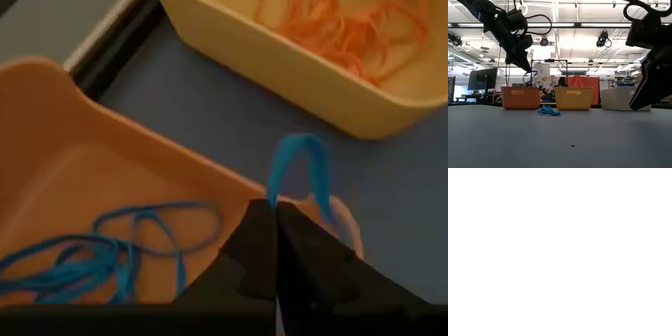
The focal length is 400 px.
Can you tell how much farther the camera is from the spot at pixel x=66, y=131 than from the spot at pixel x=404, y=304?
20.0 centimetres

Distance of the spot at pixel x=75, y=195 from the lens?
26.0 centimetres

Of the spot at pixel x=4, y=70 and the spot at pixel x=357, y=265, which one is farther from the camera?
the spot at pixel x=4, y=70

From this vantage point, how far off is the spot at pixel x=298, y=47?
19.8 centimetres

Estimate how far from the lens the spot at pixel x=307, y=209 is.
19.1 centimetres

